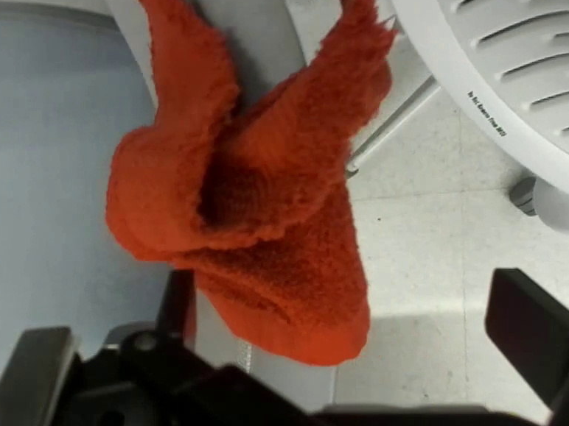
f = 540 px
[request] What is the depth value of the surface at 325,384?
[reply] 23.7 cm.
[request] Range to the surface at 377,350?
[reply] 116.5 cm.
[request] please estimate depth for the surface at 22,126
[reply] 64.3 cm.
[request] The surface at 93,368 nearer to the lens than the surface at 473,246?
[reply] Yes.
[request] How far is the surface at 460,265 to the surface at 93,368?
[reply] 108.4 cm.
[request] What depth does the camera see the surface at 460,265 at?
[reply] 111.6 cm.
